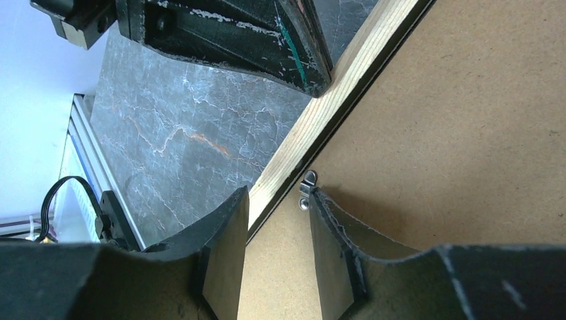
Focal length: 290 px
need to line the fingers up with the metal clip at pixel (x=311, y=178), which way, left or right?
right
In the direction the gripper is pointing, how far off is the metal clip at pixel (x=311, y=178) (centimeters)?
about 0.9 centimetres
